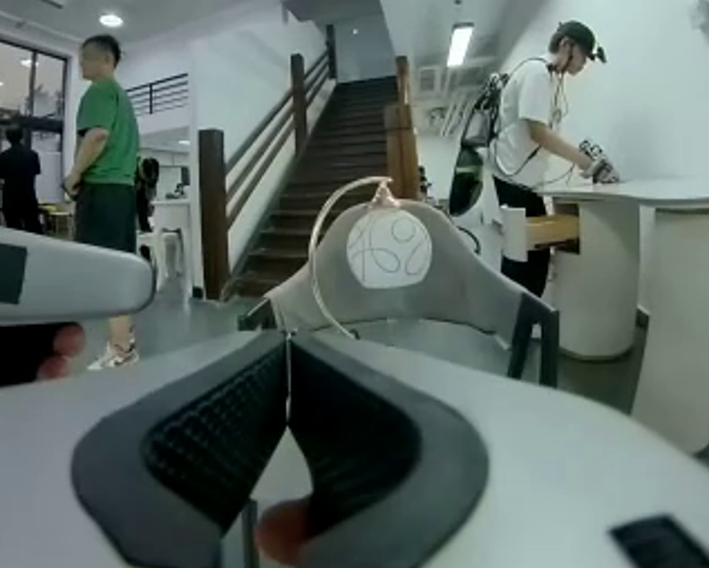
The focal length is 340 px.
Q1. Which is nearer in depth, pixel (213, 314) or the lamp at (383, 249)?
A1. The lamp at (383, 249)

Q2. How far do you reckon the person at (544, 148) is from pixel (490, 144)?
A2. 28 cm

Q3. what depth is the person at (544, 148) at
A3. 142 cm

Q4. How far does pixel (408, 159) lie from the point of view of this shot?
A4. 189 cm

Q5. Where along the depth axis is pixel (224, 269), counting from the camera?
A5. 242 cm

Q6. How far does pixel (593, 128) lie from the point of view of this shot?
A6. 179 cm

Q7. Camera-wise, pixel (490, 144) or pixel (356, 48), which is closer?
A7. Pixel (490, 144)

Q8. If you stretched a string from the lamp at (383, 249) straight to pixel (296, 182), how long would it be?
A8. 323 cm

